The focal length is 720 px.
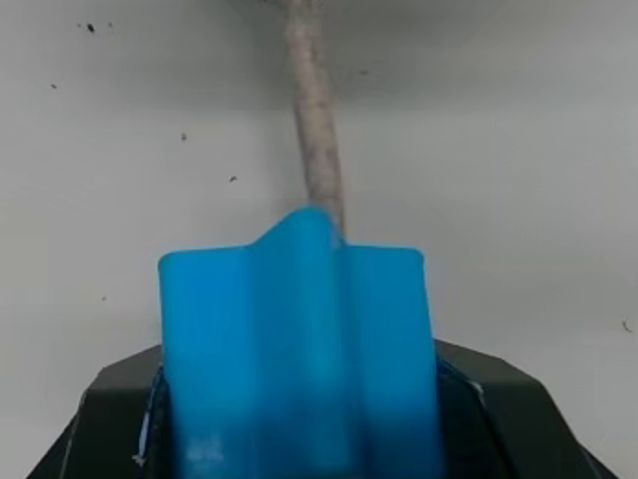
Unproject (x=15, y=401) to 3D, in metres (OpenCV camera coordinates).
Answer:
(-0.041, 0.022, 0.092)

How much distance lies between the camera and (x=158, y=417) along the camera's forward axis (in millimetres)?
73

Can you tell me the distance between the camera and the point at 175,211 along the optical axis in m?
0.111

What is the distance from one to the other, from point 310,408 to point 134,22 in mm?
86

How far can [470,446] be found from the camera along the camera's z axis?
7.5 centimetres

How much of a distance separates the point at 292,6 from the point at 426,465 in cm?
6.1

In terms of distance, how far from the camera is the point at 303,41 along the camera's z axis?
0.326 feet

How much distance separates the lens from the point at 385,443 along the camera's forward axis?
7.6 cm

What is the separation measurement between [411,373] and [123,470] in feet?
0.110

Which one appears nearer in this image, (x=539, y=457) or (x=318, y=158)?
(x=539, y=457)

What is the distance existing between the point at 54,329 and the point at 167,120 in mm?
40

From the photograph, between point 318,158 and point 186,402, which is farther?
point 318,158

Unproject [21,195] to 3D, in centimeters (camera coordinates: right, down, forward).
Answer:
(-4.6, -0.7, 10.8)

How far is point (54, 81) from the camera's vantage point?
0.391 ft

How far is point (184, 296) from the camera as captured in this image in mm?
80

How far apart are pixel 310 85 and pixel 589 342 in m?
0.056

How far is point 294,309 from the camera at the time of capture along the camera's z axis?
0.075m

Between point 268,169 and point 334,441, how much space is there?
0.186 ft

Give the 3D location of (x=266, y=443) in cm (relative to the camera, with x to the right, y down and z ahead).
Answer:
(-0.5, 2.1, 7.3)

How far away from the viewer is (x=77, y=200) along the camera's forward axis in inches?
4.28
